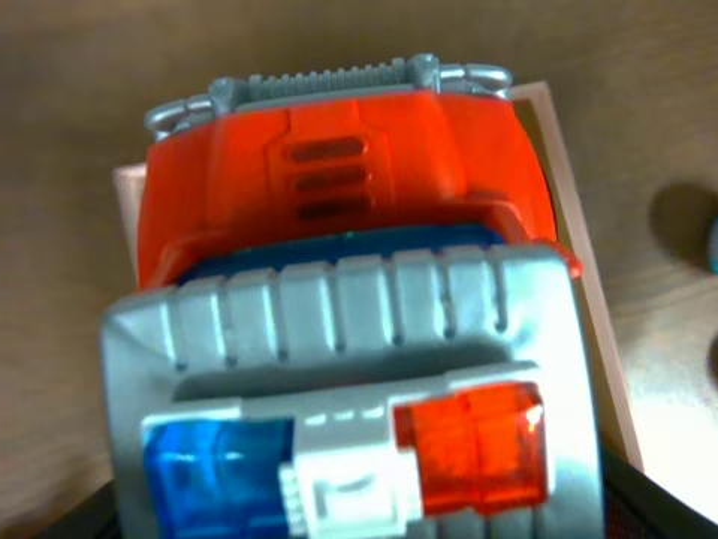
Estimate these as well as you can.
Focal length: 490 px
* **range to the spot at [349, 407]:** 57 millimeters.
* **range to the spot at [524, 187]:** 77 millimeters.
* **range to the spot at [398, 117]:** 76 millimeters.
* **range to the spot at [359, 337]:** 60 millimeters.
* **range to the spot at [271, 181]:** 76 millimeters.
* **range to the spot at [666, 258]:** 320 millimeters.
